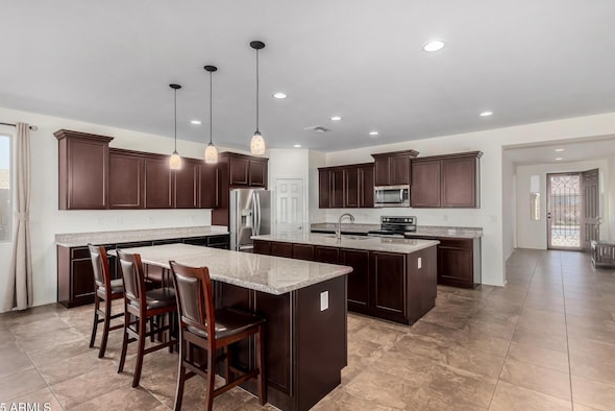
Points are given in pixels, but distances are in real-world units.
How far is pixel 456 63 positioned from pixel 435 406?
2.81 metres

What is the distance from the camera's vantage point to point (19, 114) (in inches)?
173

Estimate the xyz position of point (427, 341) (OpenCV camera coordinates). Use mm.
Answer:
(1241, 1402, 3274)

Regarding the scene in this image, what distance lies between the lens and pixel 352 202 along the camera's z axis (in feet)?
23.2

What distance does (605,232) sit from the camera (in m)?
8.08

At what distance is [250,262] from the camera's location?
2.84 meters

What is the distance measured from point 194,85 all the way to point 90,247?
1922 millimetres

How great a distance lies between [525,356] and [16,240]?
6.13m

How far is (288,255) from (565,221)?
30.7 ft

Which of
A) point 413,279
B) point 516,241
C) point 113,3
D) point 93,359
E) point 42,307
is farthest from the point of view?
point 516,241

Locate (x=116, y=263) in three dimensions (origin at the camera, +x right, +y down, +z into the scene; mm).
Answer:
(-2741, 828, 4591)

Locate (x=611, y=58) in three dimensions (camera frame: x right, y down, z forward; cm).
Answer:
(268, -129, 278)

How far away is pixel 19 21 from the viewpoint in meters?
2.23

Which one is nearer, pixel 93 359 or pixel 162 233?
pixel 93 359

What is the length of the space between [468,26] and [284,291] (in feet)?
7.43

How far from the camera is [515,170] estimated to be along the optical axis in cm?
964

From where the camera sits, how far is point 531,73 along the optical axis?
3.09 metres

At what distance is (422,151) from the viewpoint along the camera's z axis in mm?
6320

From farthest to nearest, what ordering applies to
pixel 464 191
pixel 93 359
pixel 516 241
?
pixel 516 241 > pixel 464 191 > pixel 93 359

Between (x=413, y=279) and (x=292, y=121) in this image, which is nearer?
(x=413, y=279)

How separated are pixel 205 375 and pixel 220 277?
0.61 meters

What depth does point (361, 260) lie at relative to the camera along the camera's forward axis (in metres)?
4.04
